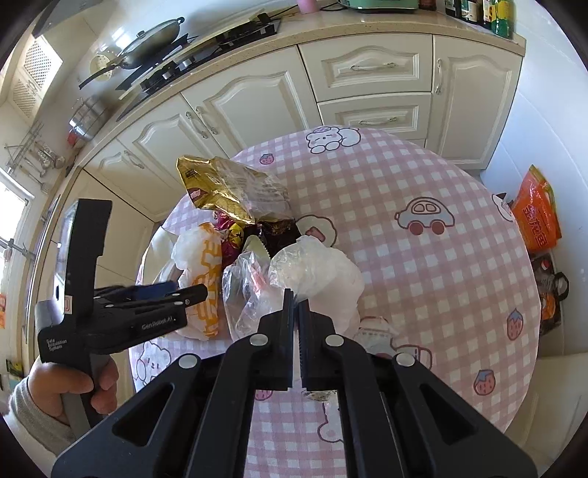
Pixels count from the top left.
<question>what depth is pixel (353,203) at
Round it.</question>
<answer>10 in</answer>
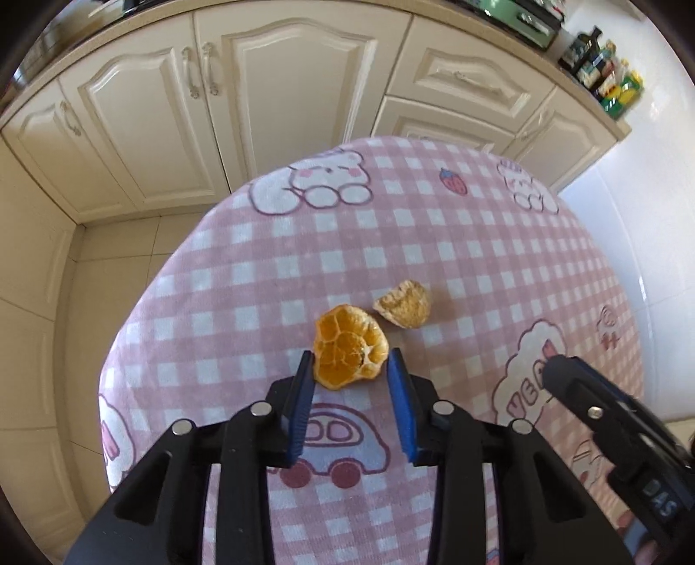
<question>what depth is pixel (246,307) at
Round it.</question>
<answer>5 in</answer>
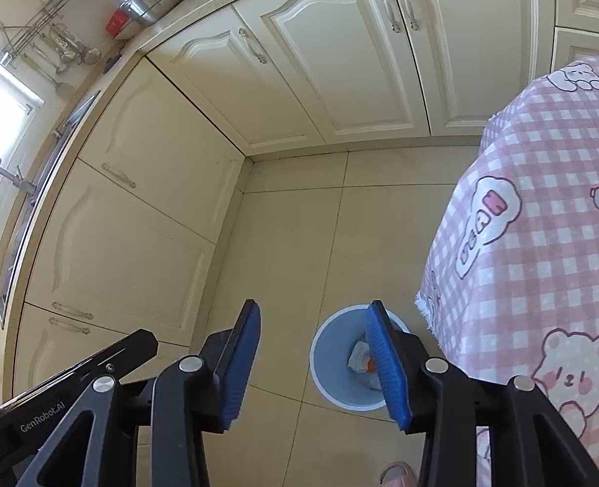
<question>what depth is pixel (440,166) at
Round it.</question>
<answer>38 in</answer>
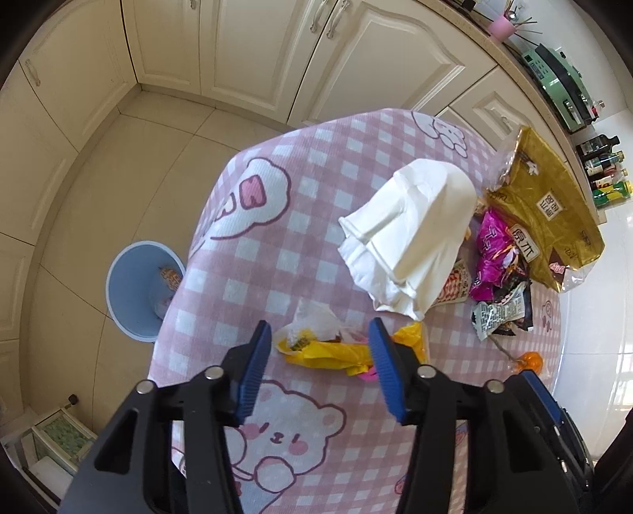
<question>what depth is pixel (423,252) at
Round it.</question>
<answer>5 in</answer>
